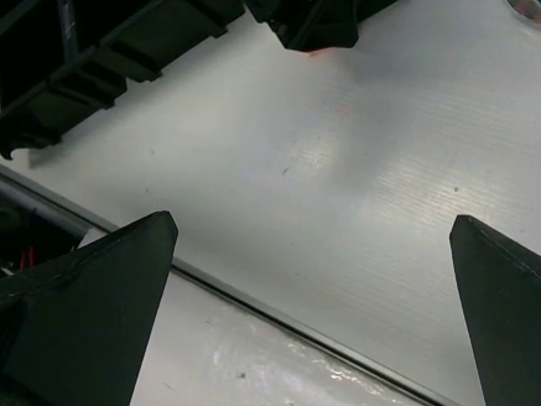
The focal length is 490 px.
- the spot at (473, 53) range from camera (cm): 34.4
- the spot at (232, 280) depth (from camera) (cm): 42.8
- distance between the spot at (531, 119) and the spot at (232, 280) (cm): 27.1
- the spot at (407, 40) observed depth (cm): 37.5
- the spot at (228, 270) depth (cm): 43.3
